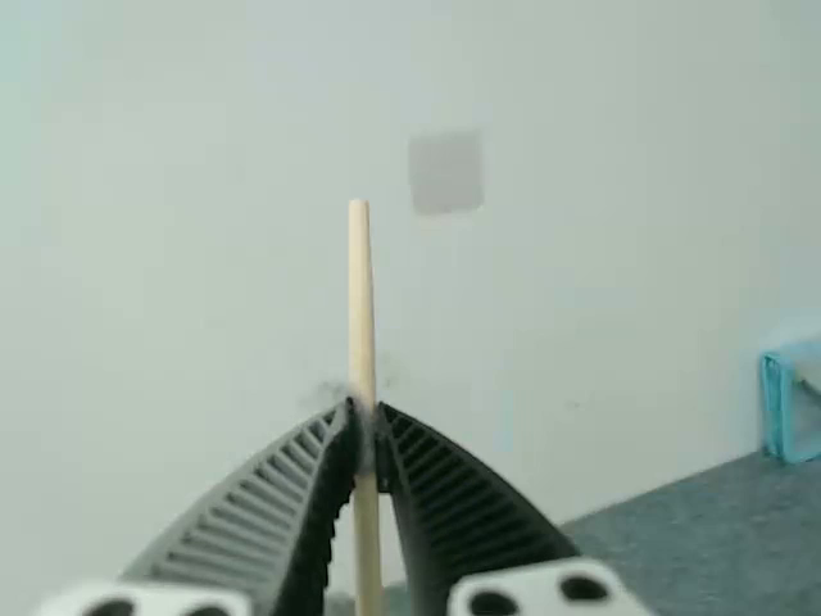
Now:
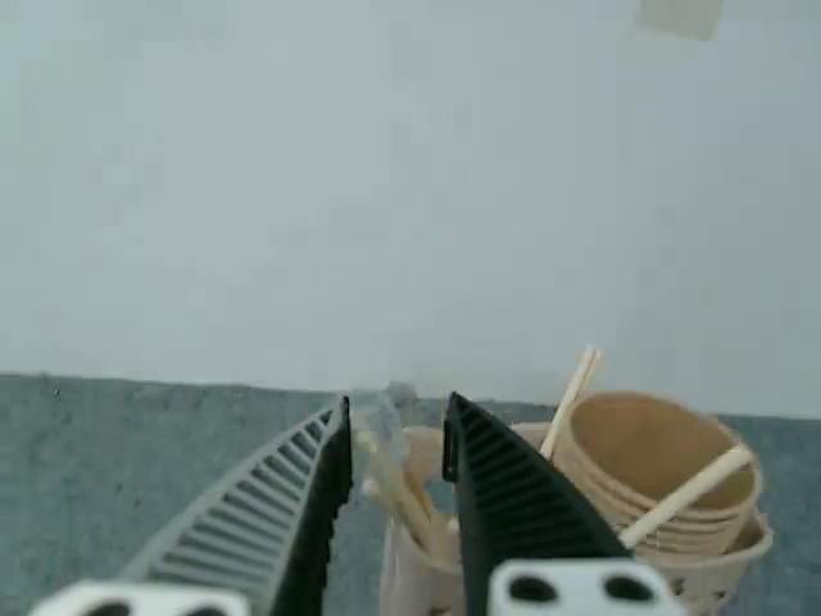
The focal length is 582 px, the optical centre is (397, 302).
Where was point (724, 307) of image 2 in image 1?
[567, 408]
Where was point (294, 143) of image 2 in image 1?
[118, 452]
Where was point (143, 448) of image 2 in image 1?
out of view
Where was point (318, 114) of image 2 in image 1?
[131, 421]
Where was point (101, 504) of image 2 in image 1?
out of view
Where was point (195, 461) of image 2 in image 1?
out of view
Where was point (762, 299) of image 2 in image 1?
[594, 389]
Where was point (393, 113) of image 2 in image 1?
[201, 391]
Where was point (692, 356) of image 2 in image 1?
[562, 455]
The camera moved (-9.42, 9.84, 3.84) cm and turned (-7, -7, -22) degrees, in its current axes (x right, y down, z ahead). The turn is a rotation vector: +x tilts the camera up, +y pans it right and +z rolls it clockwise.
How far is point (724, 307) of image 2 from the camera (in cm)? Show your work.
Match in image 1: (567, 408)
Lens distortion: small
Corrected for the turn = (567, 408) rotated by (7, 7, 22) degrees = (601, 410)
Parallax in x = 601 - 724 = -123 px
Pixels from centre = 601 - 397 = 204 px
Depth = (focal length * move right - pixels from centre * move ahead) / parallax = (582 * (-9.42) - 204 * 3.84) / (-123) = (-5482.44 - 783.36) / (-123) = -6265.8 / (-123) = 50.9 cm
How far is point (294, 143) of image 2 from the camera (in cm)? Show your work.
Match in image 1: (118, 452)
Lens distortion: small
Corrected for the turn = (118, 452) rotated by (7, 7, 22) degrees = (182, 280)
Parallax in y = 280 - 143 = 137 px
Pixels from centre = 280 - 302 = -22 px
Depth = (focal length * move down - pixels from centre * move ahead) / parallax = (582 * 9.84 - (-22) * 3.84) / 137 = (5726.88 - (-84.48)) / 137 = 5811.36 / 137 = 42.4 cm
